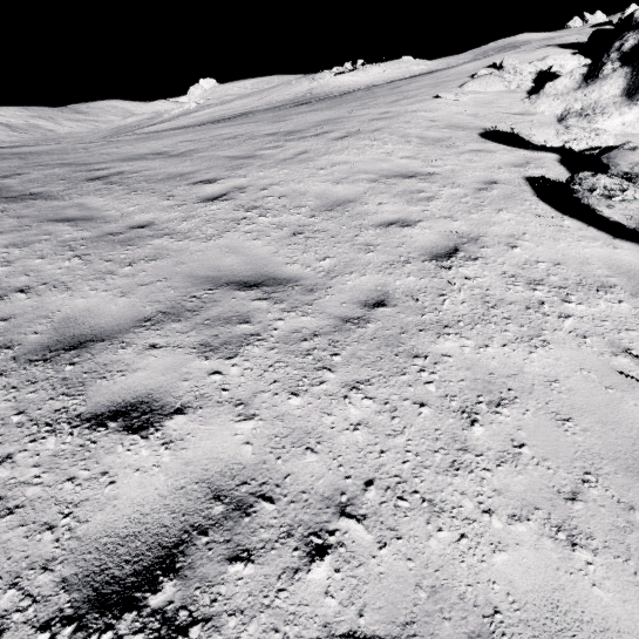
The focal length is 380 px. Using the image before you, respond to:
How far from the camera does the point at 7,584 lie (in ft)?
5.92

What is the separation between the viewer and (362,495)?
2.14 m

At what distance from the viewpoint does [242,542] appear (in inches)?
76.5

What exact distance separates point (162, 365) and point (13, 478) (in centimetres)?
110

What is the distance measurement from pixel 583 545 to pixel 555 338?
1827 millimetres

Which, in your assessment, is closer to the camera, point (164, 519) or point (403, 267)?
point (164, 519)

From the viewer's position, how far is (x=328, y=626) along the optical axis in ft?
5.52

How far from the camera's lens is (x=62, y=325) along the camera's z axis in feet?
11.6

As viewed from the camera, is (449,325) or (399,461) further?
(449,325)

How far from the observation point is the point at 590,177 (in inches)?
206

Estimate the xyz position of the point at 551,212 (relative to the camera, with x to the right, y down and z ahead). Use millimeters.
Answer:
(3378, -1560, 5355)

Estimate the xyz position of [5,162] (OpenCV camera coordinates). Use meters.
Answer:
(-10.20, -5.13, 12.07)

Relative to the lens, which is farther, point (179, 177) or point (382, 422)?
point (179, 177)

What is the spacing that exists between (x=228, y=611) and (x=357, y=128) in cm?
1024

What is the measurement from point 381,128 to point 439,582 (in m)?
9.59

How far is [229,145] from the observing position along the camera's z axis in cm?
1028

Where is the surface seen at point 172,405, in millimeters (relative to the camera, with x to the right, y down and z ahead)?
(-1023, 593, 2665)

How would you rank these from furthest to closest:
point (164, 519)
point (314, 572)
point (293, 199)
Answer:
point (293, 199), point (164, 519), point (314, 572)

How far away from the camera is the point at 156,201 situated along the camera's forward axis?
6.70 m

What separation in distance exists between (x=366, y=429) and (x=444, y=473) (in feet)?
1.73

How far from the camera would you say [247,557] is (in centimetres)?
189

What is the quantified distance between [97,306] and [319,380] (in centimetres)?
249

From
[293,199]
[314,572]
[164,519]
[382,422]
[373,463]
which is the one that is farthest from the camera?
[293,199]
